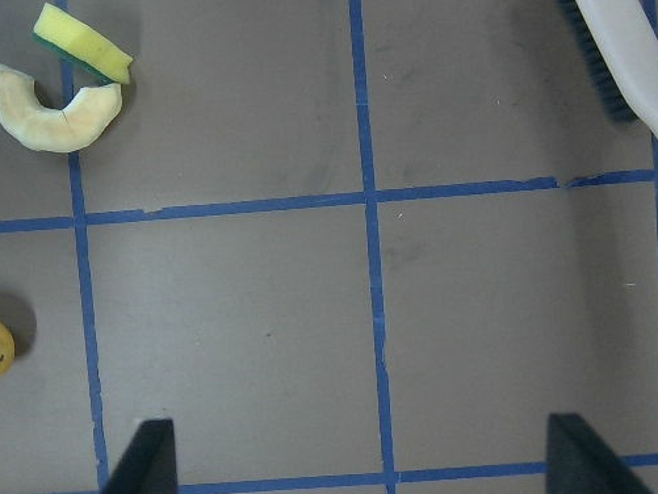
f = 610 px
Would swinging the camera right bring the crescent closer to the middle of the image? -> no
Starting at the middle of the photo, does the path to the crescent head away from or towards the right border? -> away from
